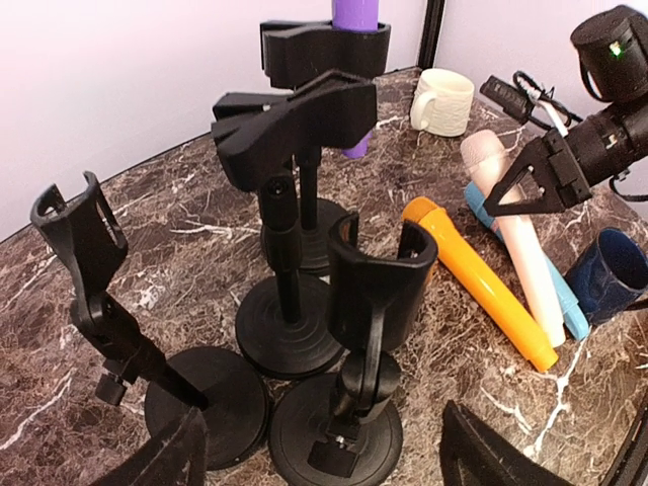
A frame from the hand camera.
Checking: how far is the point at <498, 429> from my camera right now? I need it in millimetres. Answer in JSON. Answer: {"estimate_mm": 255}
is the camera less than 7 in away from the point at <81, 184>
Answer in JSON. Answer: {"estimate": false}
